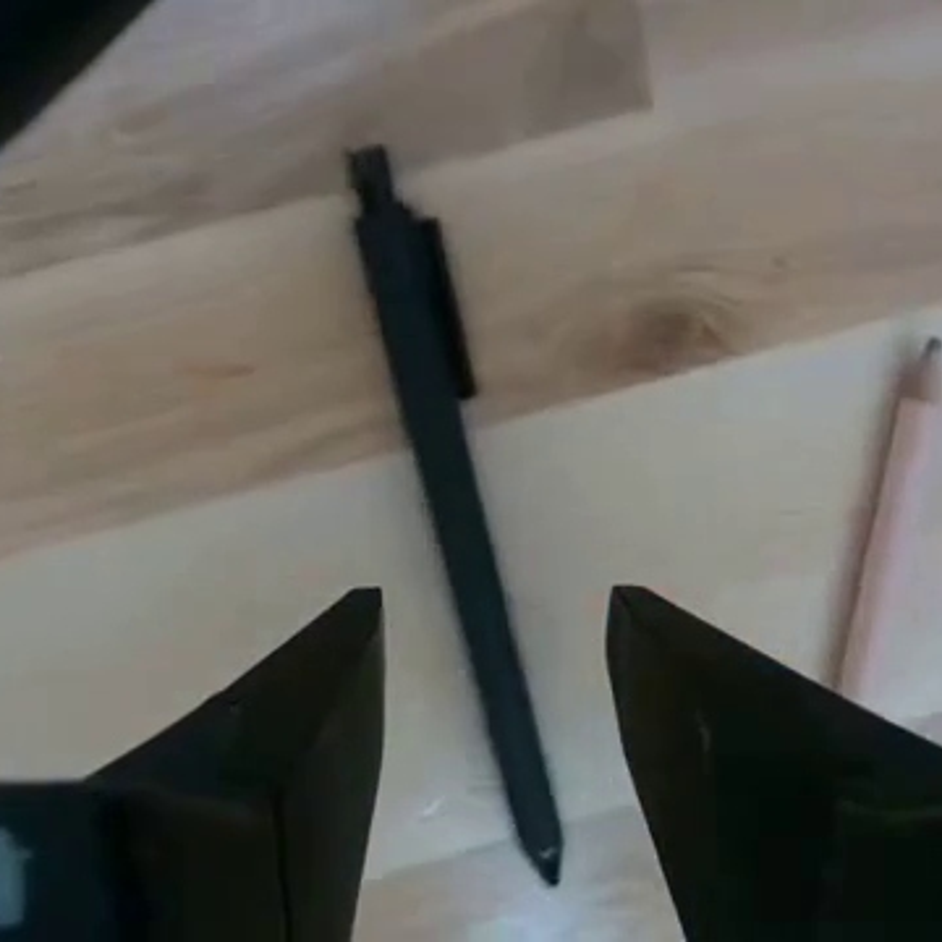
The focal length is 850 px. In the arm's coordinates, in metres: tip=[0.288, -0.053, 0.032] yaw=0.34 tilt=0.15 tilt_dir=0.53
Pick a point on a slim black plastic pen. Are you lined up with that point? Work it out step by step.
Slim black plastic pen: at (451, 498)
Where the gripper would land: (451, 513)
Gap right in the image: about 0.000 m
Gap up in the image: about 0.003 m
Image right, in the arm's axes = (cos(yaw), sin(yaw)) = (cos(0.34), sin(0.34)) = (0.943, 0.333)
Image up, in the arm's axes = (-sin(yaw), cos(yaw)) = (-0.333, 0.943)
Move = gap right * image right + gap up * image up = 0.000 * (0.943, 0.333) + 0.003 * (-0.333, 0.943) = (-0.001, 0.003) m
Target = tip + move = (0.288, -0.053) + (-0.001, 0.003) = (0.287, -0.050) m
Length of the move = sqrt((-0.001)^2 + 0.003^2) = 0.003 m
Lined up (within 0.02 m)? 0.003 < 0.02, so yes
